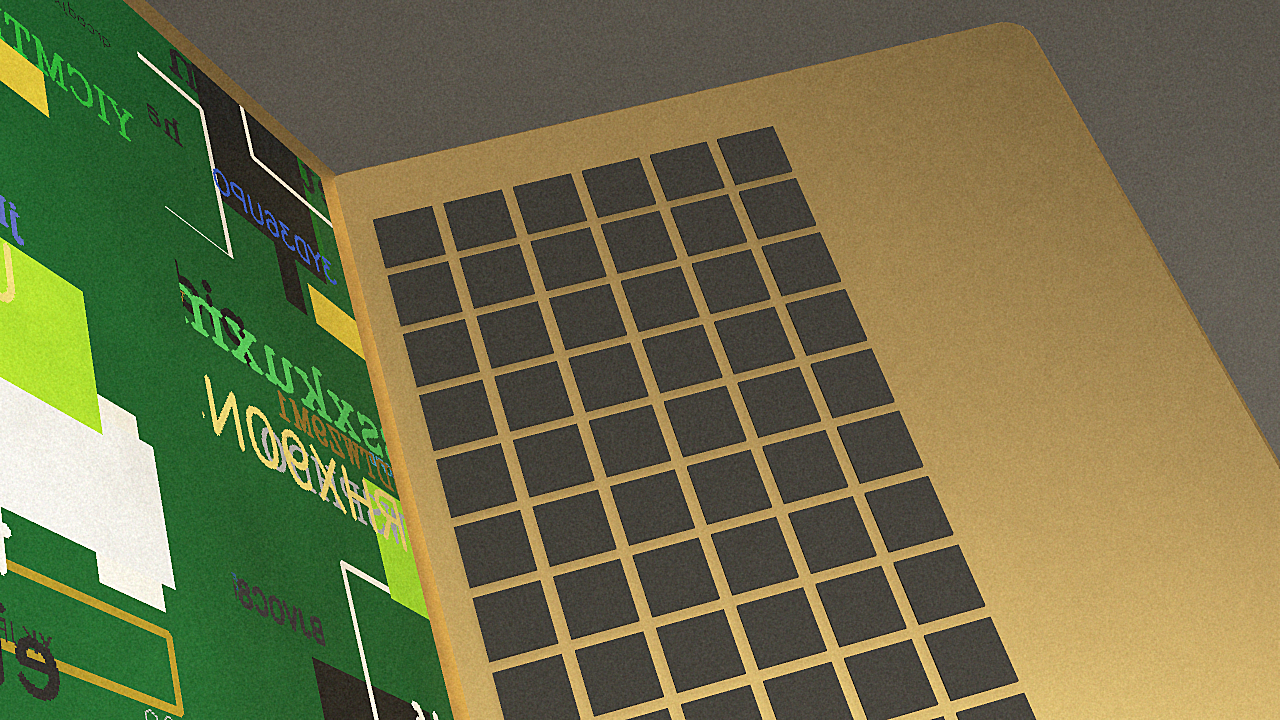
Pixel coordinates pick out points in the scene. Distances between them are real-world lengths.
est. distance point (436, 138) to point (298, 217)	7.3 centimeters
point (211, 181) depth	38.3 centimeters
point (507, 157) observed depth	46.5 centimeters
